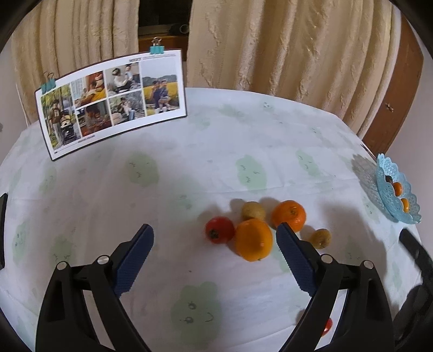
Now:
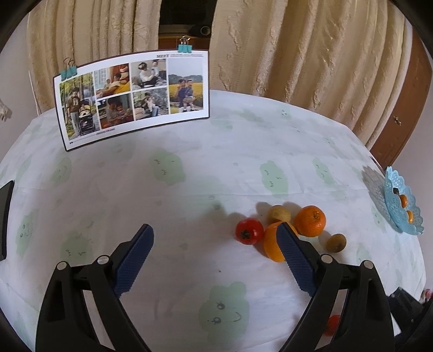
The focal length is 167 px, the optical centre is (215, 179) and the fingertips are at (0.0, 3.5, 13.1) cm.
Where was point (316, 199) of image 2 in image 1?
[299, 192]
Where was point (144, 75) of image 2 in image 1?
[118, 80]
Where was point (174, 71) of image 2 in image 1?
[148, 73]
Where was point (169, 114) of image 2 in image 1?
[146, 116]
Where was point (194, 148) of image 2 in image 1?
[169, 148]
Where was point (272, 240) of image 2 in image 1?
[245, 238]
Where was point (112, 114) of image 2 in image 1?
[91, 121]
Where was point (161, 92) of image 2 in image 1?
[136, 95]
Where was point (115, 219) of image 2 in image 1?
[95, 223]
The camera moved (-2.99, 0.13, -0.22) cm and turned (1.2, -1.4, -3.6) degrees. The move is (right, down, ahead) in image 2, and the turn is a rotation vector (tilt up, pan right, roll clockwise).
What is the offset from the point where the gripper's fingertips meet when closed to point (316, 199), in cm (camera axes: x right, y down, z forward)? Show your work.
Same point in image 1: (299, 192)
Lens distortion: too large to triangulate
Depth by eye ≈ 21.9 cm
Right of the camera ≈ 15.5 cm
Down from the camera ≈ 3.1 cm
From the fingertips = (right, down, depth) - fingertips = (15.5, 3.1, 21.9) - (0.0, 3.5, 13.1) = (15.5, -0.4, 8.8) cm
Would closing now pinch that exact spot? no
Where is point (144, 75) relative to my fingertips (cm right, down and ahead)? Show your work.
Same point in image 1: (118, 80)
Lens distortion: too large to triangulate
Depth by eye ≈ 22.5 cm
Right of the camera ≈ -12.0 cm
Down from the camera ≈ -17.6 cm
From the fingertips = (right, down, depth) - fingertips = (-12.0, -17.6, 22.5) - (0.0, 3.5, 13.1) = (-12.0, -21.1, 9.4) cm
Would closing now pinch that exact spot? no
